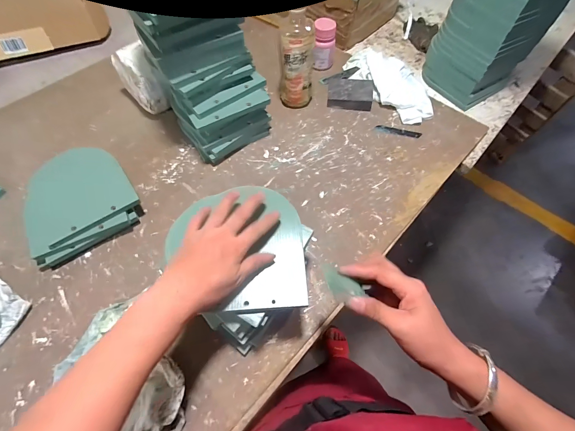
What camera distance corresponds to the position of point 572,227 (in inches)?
55.91

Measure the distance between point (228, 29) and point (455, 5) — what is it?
0.506m

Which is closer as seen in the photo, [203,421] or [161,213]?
[203,421]

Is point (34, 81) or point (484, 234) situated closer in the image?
point (34, 81)

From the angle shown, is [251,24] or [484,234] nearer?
[251,24]

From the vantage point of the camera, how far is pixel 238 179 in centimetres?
54.8

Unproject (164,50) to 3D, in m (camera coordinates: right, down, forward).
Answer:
(-0.185, -0.249, 0.425)

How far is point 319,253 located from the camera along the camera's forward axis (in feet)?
1.576

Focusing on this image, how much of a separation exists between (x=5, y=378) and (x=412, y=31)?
1.167 meters

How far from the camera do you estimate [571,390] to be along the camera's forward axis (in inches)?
43.51

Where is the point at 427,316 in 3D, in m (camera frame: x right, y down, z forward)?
(0.137, 0.098, 0.275)

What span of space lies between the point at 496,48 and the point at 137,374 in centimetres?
77.8

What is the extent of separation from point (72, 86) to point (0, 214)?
1.136 feet

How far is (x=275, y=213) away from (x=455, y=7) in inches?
24.87

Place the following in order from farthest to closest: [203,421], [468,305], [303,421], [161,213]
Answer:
1. [468,305]
2. [161,213]
3. [203,421]
4. [303,421]

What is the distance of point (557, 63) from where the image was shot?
3.936 ft

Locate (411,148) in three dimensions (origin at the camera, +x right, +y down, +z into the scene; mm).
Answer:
(261, -140, 593)

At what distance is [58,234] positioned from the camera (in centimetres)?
44.5

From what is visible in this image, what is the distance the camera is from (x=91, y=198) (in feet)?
1.517

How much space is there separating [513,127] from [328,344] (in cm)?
145.4

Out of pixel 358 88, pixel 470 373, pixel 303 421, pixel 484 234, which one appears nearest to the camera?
pixel 470 373

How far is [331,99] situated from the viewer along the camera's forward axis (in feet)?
2.108

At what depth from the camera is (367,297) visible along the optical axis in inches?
11.61
